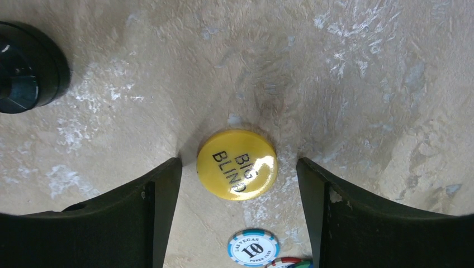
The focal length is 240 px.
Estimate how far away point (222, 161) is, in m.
0.146
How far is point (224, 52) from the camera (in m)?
0.122
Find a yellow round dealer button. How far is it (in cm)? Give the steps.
Position in the image: (237, 164)
Opposite edges: (197, 165), (277, 165)
Span in pixels = 277 - 197 = 80 px
Physical span ≈ 4.9 cm
Distance = focal length · physical span / span in pixels = 240 · 4.9 / 80 = 14.7 cm
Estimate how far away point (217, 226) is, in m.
0.179
